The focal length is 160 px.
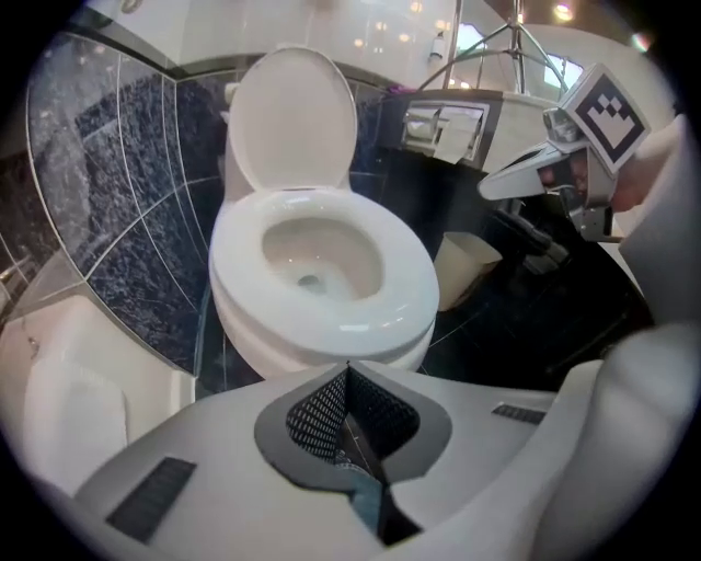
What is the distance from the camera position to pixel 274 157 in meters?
0.364

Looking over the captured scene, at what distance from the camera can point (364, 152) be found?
0.661 metres

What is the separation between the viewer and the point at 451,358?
57.1 cm

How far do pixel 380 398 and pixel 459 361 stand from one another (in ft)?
2.373

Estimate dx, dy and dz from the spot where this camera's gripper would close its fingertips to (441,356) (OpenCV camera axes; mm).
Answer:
(371, 258, 465)

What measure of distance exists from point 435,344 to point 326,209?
25.28 inches

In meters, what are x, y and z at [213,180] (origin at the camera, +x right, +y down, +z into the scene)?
(-0.533, -0.393, 0.495)

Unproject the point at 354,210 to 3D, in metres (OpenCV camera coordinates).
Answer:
(0.018, -0.167, 0.390)

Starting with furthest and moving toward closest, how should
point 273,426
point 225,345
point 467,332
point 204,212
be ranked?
point 467,332 → point 204,212 → point 225,345 → point 273,426

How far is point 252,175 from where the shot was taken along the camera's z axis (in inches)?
14.21

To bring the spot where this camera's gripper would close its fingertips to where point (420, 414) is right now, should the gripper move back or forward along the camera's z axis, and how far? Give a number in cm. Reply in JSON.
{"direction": "back", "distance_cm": 6.1}

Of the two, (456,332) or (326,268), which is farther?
(456,332)

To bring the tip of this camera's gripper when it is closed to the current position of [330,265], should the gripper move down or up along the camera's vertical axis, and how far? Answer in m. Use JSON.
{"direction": "up", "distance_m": 0.093}

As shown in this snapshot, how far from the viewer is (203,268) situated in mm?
604

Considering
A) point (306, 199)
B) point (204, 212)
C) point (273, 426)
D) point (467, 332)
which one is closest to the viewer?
point (273, 426)

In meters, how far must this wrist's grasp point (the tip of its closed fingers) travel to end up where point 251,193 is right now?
0.477

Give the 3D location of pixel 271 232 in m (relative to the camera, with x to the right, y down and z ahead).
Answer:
(-0.175, -0.106, 0.356)

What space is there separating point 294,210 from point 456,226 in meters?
0.742

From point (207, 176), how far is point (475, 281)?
1.157 meters

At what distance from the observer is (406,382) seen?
71 millimetres

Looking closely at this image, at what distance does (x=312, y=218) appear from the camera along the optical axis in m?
0.408

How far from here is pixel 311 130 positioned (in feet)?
1.197

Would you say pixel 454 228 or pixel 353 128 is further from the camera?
pixel 454 228

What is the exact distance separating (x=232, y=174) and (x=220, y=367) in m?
0.604

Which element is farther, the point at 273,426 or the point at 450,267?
the point at 450,267

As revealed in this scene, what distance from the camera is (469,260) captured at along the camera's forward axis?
0.502 meters

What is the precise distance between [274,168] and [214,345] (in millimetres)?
614
